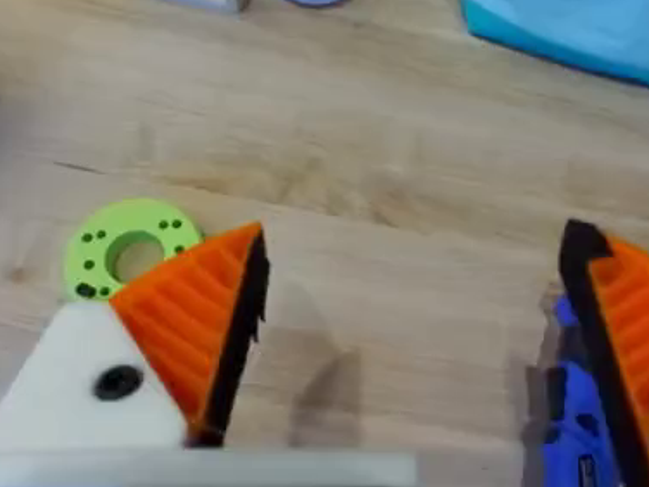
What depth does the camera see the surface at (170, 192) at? Around 47.7 cm.
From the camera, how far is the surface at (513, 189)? Roughly 48.3 cm.
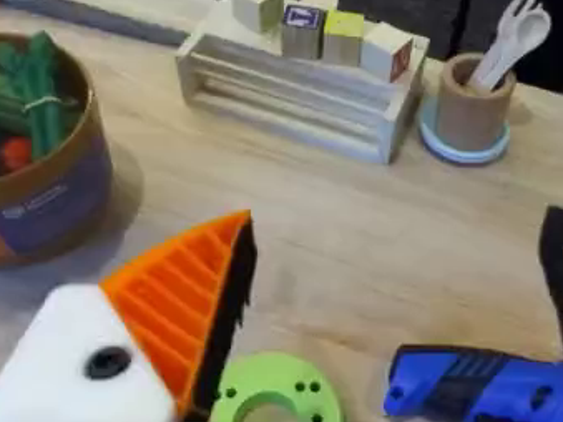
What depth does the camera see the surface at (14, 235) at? Around 39.8 cm.
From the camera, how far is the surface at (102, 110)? Roughly 53.0 cm.
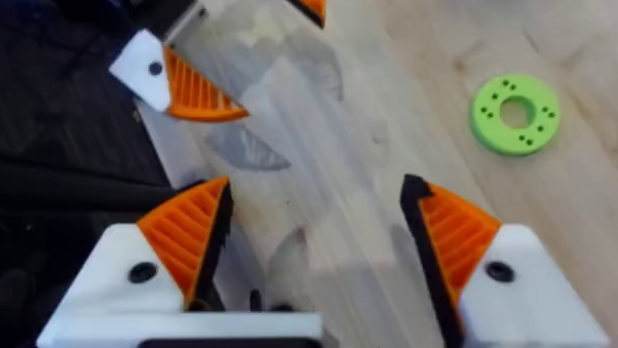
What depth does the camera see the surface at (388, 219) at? Around 41.5 cm.
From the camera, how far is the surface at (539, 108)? Roughly 39.3 cm.
